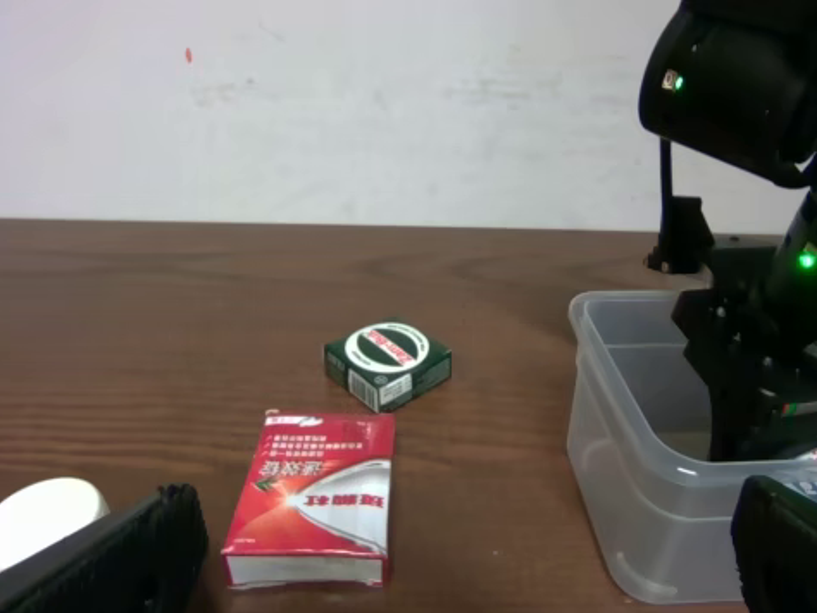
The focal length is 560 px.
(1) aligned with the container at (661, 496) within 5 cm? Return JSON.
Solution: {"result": false}
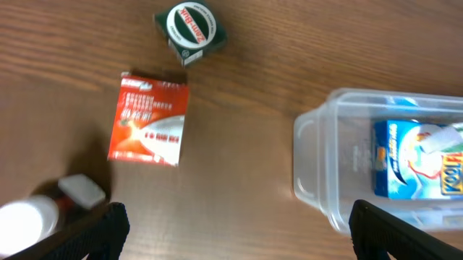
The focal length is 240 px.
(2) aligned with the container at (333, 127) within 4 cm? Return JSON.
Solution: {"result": false}
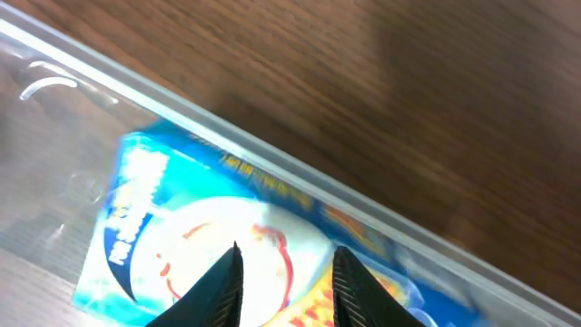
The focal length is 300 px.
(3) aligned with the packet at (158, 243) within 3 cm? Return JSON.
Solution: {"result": false}
